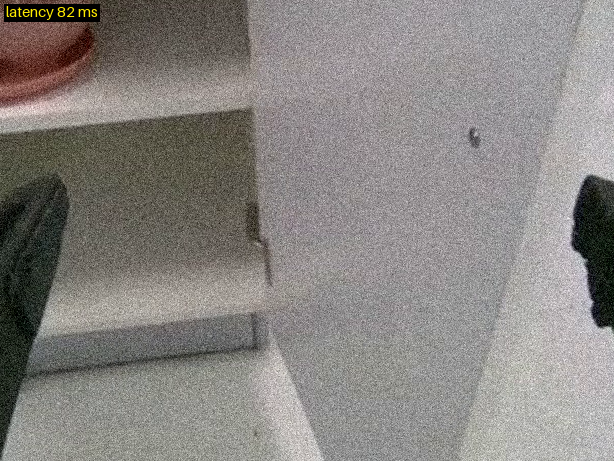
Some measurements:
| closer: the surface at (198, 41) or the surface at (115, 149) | surface at (198, 41) |
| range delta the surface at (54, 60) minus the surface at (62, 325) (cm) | -14 |
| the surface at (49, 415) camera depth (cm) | 83 |
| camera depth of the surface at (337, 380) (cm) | 57 |
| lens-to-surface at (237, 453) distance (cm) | 80 |
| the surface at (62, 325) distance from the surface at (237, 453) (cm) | 26 |
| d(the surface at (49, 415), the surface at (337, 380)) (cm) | 45 |
